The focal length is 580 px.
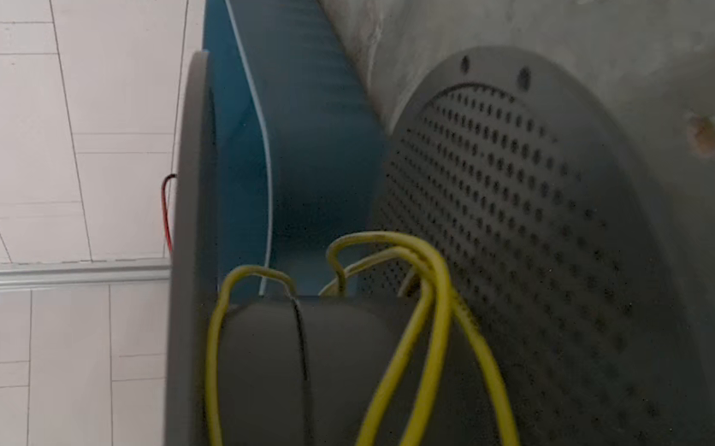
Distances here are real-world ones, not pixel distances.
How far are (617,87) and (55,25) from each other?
473mm

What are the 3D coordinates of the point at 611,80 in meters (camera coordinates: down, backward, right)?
(-0.034, -0.182, 0.062)

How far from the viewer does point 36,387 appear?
2.613 feet

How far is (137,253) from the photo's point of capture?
0.898 m

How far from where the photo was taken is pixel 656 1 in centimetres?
17.1

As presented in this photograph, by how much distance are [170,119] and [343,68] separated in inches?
14.76

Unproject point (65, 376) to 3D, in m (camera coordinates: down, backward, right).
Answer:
(0.231, -0.819, -0.458)

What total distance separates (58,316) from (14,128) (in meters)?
0.382

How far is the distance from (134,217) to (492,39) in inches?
26.87

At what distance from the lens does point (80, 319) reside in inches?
33.91

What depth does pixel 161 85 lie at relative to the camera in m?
0.587

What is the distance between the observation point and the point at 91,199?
2.406 feet

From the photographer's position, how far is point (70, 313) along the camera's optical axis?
85.9cm

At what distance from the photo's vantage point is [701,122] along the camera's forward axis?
16.1cm

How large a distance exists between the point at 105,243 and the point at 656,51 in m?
0.823

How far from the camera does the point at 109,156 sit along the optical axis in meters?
0.666

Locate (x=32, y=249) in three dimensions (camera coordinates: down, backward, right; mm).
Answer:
(40, -811, -510)
